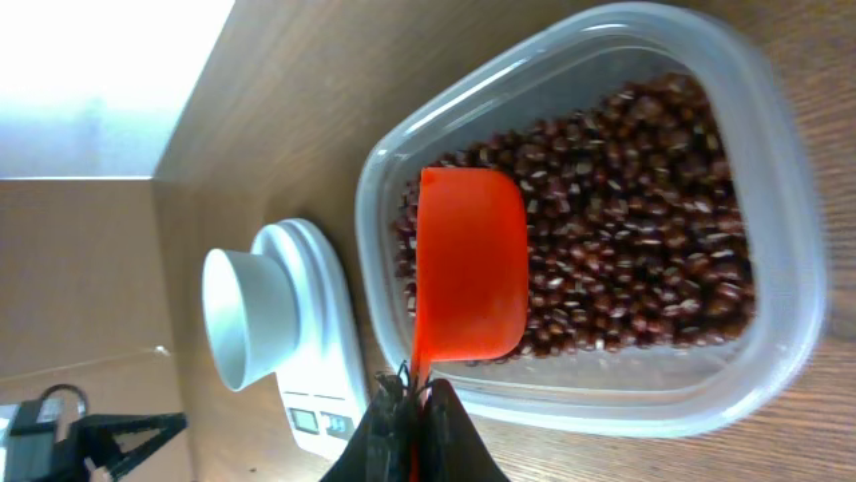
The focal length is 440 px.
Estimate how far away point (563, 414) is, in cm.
13.2
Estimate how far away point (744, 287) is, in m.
0.127
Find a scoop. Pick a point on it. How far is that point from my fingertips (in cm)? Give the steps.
Where the fingertips would meet: at (423, 399), depth ≈ 9.5 cm
Scoop: at (471, 216), depth ≈ 12.0 cm
Ahead = object depth - fingertip depth = 12.0 - 9.5 = 2.5 cm
Right of the fingertips ≈ 1.3 cm
Down from the fingertips ≈ -4.1 cm
Total distance = √(ahead² + right² + down²) = √(2.5² + 1.3² + (-4.1)²) = 5.0 cm
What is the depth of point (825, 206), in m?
0.137
